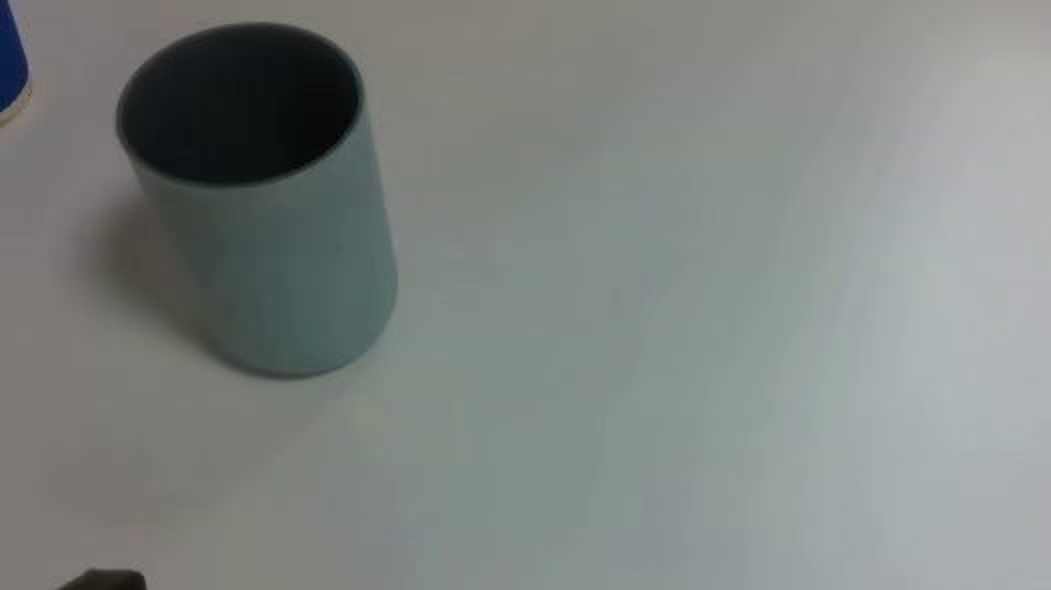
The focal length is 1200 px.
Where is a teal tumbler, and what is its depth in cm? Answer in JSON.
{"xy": [259, 199], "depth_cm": 31.1}
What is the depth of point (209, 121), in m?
0.365
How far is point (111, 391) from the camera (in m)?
0.392
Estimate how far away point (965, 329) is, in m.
0.418
